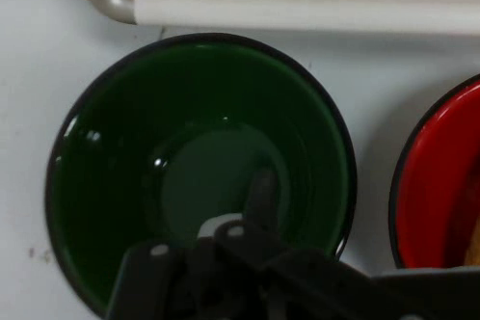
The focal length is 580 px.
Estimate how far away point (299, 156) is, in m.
0.333
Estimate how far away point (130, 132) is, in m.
0.329
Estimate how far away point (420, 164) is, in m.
0.317
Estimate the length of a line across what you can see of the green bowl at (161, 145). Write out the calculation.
True size ≈ 15.5 cm
Edges: (45, 200), (343, 123)
Size in pixels = √((343 - 45)² + (200 - 123)²) = 308 px
